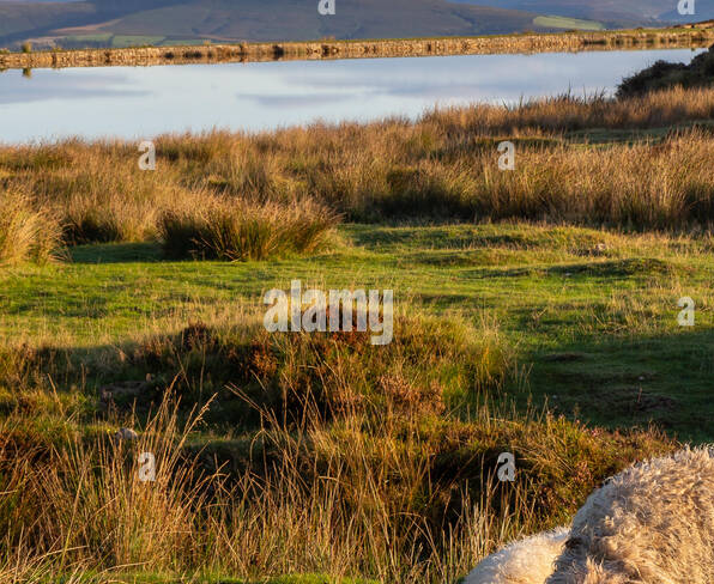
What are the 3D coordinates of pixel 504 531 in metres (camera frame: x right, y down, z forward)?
(1.15, 1.87, 10.48)

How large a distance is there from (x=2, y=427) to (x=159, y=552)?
293cm

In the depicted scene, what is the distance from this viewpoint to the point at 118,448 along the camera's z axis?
474 inches

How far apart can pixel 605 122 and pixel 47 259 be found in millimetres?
19139

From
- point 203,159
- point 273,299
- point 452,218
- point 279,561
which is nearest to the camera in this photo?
point 279,561

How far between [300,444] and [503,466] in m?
1.91

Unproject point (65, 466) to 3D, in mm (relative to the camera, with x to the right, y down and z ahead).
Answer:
(-2693, 1607, 12374)

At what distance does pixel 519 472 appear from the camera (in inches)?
466

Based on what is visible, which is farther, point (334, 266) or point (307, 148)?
point (307, 148)

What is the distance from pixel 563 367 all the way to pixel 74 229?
11.7 metres

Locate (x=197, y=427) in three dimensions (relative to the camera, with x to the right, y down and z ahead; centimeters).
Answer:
(-165, 140, 1390)

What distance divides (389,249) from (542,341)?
681cm

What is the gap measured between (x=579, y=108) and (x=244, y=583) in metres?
29.9

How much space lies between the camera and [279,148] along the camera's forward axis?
33315mm

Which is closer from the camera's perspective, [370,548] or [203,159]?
[370,548]

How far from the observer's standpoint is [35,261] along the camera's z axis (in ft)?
70.4

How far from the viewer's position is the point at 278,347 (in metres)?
15.0

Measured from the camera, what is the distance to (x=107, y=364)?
15.1m

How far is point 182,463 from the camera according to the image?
41.7 feet

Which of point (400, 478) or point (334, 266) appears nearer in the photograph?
point (400, 478)

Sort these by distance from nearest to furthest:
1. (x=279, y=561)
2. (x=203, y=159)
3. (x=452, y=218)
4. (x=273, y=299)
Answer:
(x=279, y=561), (x=273, y=299), (x=452, y=218), (x=203, y=159)

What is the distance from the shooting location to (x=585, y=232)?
2293 cm

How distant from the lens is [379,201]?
2704cm
